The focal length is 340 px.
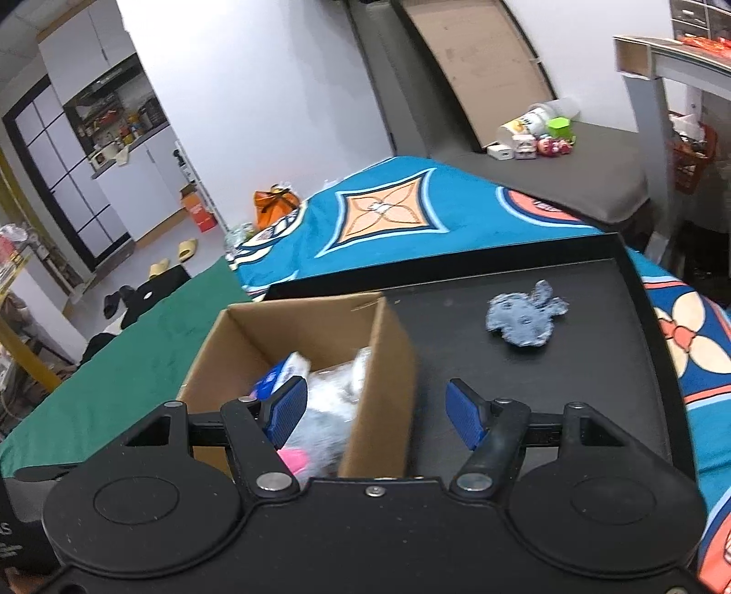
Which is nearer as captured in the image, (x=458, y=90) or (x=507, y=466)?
(x=507, y=466)

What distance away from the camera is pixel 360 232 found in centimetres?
51.1

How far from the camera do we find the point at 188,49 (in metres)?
0.959

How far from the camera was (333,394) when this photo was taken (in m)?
0.259

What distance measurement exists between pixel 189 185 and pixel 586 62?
7.066 feet

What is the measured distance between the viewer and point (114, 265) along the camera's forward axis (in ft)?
7.574

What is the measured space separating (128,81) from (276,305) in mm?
3146

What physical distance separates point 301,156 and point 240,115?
0.360 metres

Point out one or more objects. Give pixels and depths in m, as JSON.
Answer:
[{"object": "black tray", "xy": [570, 379], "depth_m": 0.246}]

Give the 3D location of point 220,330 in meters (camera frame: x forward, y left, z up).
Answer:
(0.280, 0.137, -0.027)

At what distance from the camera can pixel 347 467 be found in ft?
0.526

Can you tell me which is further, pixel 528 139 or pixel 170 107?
pixel 170 107

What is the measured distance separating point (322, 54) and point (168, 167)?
1.592 meters

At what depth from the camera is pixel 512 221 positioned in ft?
1.334

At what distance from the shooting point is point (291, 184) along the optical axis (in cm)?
150.3

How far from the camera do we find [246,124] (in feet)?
4.190

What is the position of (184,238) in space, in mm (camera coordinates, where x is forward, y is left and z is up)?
(2032, 1293, 423)
